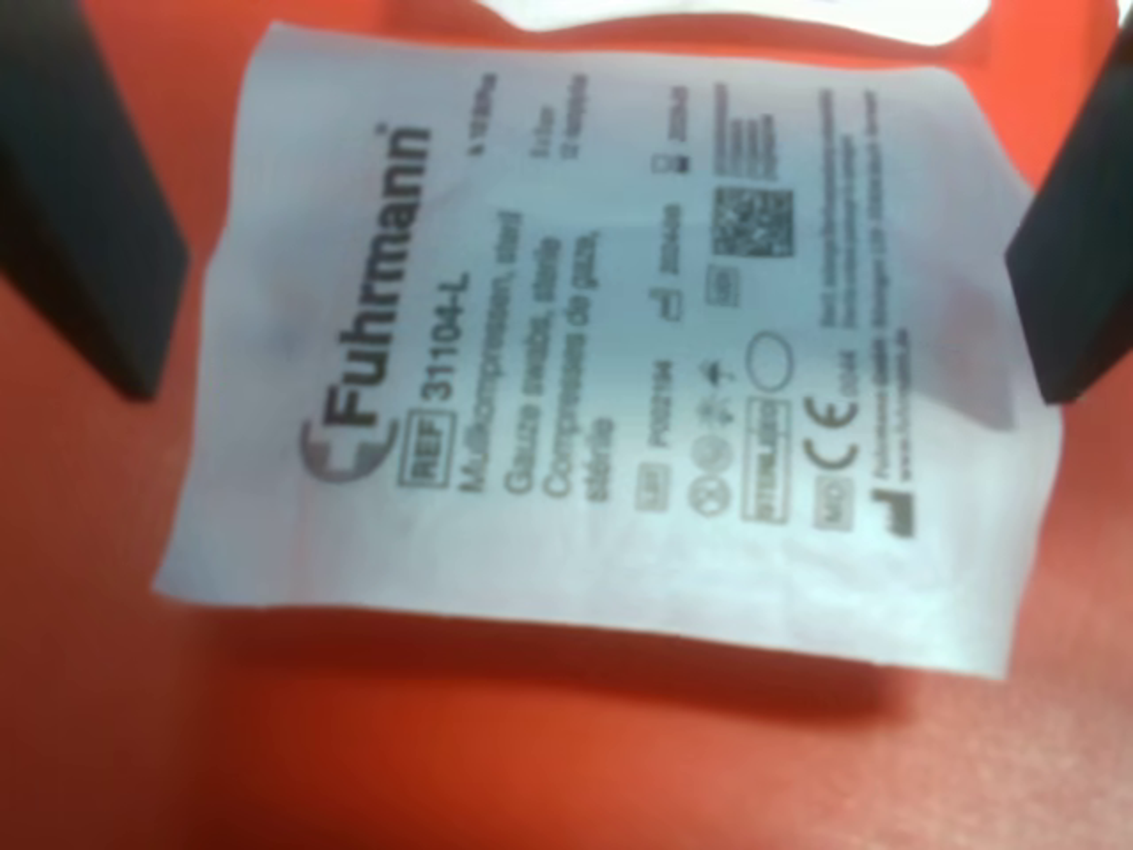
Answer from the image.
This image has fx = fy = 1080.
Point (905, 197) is 1.1 inches above the table.
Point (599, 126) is 1.1 inches above the table.
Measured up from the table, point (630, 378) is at 1.2 inches.
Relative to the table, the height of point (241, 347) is 1.1 inches.
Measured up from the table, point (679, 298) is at 1.2 inches.
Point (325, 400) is 1.2 inches above the table.
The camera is 4.9 inches above the table.
